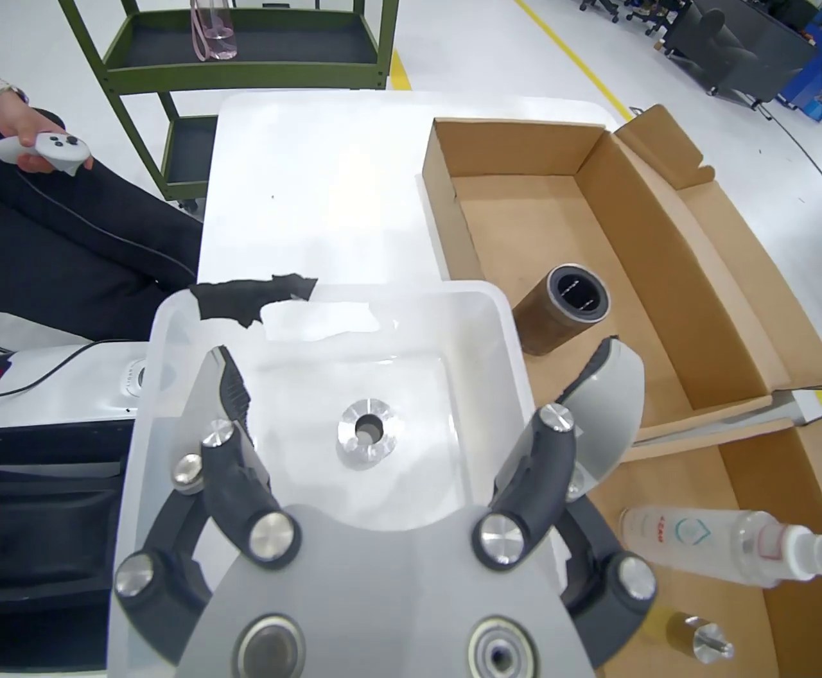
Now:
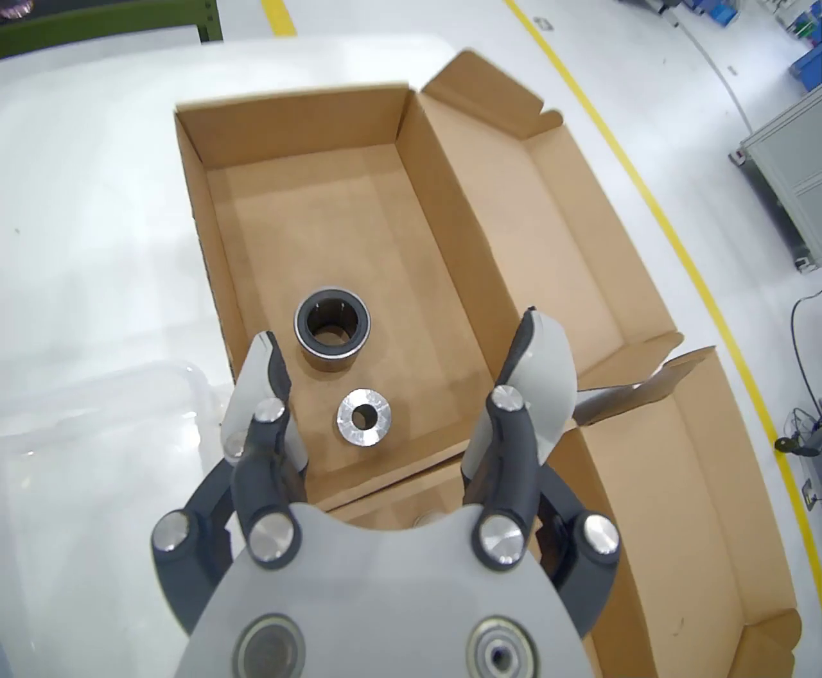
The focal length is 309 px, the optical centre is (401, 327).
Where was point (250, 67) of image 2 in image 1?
[454, 110]
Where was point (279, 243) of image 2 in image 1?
[486, 238]
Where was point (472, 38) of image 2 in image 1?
hidden
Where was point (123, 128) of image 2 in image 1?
[360, 139]
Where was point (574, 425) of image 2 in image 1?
[790, 426]
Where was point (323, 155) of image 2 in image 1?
[517, 179]
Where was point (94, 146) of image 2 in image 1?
[338, 148]
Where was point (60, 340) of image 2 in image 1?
hidden
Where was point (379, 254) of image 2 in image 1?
[569, 260]
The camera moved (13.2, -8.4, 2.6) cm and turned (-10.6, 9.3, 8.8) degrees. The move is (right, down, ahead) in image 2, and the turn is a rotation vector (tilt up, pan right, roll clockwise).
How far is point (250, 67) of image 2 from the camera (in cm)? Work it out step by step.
In image 1: (454, 110)
Lens distortion: too large to triangulate
Depth by eye ≈ 33.8 cm
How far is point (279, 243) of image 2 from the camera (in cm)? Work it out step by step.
In image 1: (486, 238)
Lens distortion: small
Without the rotation = (486, 238) rotated by (10.6, -9.3, -8.8) degrees = (419, 166)
Parallax in x = 419 - 279 = 140 px
Pixels from centre = 419 - 401 = 18 px
Depth = (focal length * move right - pixels from centre * move ahead) / parallax = (309 * 13.2 - 18 * 2.6) / 140 = (4078.8 - 46.8) / 140 = 4032 / 140 = 28.8 cm
